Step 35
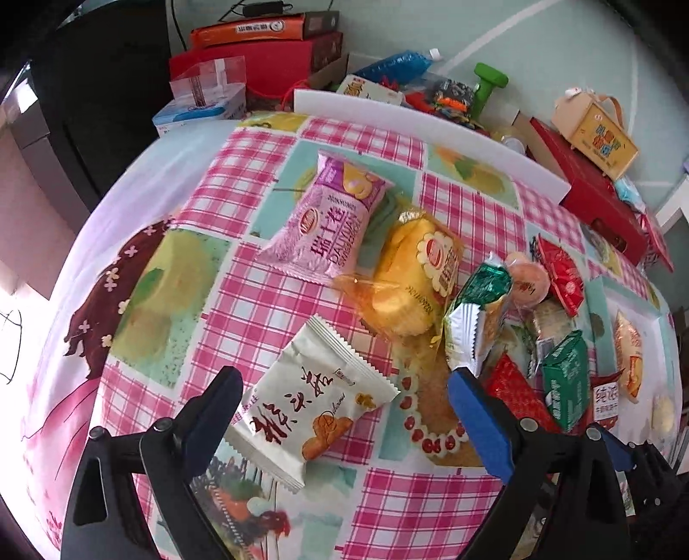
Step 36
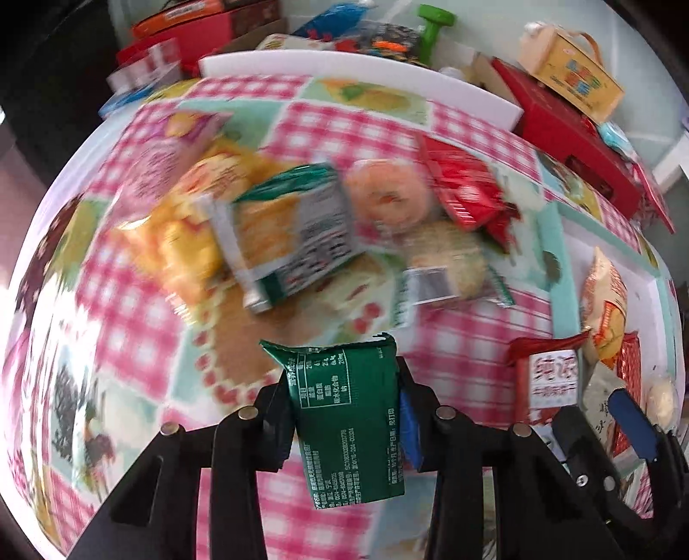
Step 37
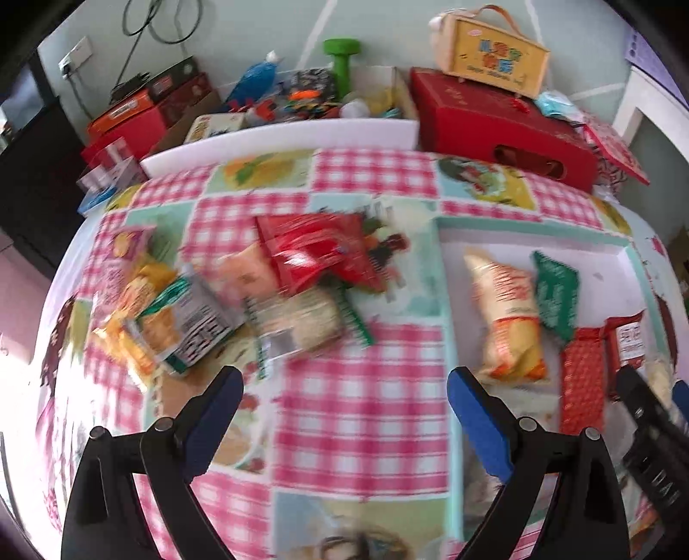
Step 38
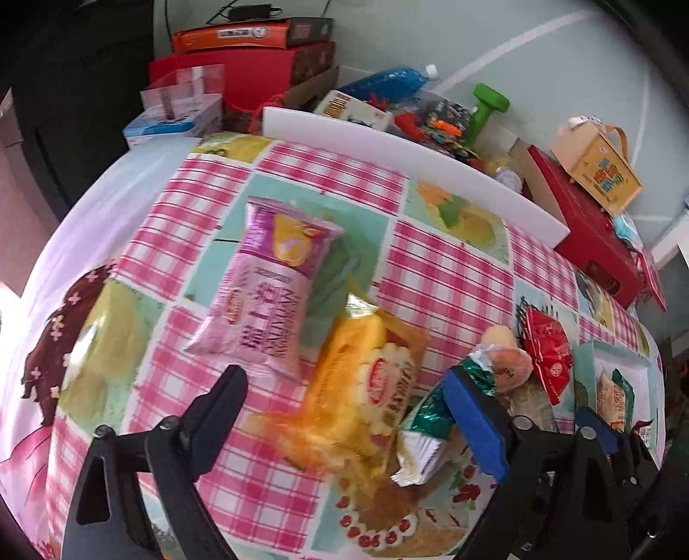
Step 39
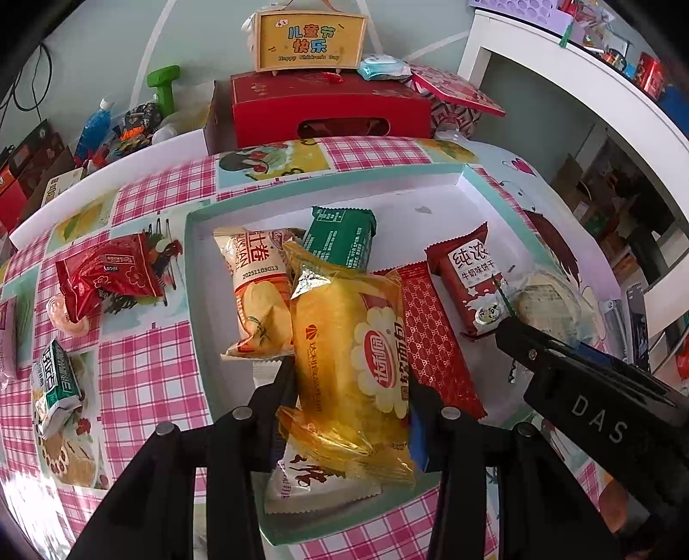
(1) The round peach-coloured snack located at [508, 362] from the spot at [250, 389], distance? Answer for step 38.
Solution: 6.3 inches.
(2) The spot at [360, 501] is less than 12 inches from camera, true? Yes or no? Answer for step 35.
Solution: Yes.
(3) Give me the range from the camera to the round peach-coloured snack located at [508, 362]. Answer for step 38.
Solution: 5.6 inches.
